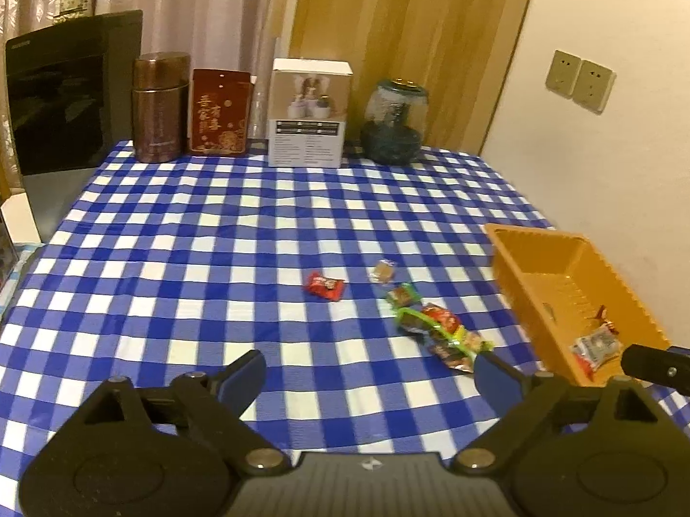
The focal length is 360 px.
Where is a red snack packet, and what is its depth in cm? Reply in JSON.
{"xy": [325, 287], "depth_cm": 40.0}
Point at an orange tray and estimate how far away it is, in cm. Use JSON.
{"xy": [555, 281], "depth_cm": 51.3}
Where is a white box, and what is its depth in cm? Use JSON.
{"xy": [308, 91], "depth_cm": 55.2}
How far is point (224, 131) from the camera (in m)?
0.588
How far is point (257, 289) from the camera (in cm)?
39.2
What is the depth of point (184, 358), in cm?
29.8
